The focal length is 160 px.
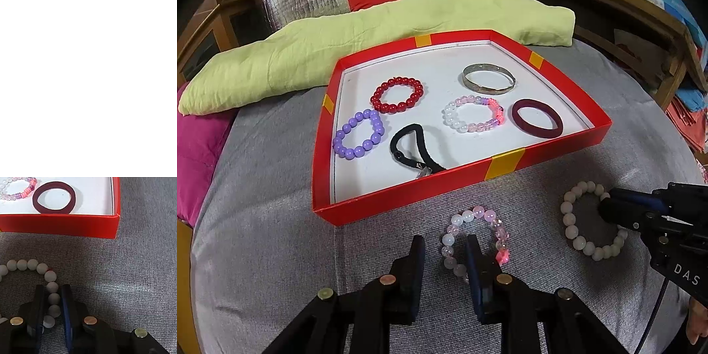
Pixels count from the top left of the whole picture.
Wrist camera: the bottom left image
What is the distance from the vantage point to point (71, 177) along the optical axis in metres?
0.182

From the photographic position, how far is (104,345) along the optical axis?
0.223 feet

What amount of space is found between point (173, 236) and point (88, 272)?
0.326ft

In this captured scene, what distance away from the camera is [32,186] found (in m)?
0.169

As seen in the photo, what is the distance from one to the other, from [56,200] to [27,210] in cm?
3.4

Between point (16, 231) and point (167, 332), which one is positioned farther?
point (16, 231)

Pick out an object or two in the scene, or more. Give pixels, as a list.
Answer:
- white bead bracelet [21,264]

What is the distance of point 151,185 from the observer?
192 mm

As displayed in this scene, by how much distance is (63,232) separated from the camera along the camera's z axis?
144mm

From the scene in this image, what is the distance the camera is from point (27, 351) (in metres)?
0.067

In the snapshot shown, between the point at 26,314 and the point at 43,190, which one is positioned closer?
the point at 26,314

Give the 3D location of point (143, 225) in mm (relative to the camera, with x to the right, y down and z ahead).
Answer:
(57, -39, 159)

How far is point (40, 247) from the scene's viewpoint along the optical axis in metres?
0.142

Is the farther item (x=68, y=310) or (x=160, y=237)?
(x=160, y=237)

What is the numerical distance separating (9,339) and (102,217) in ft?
0.338

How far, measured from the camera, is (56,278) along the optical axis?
129 mm

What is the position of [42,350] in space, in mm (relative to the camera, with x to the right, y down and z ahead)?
(-30, 63, 105)
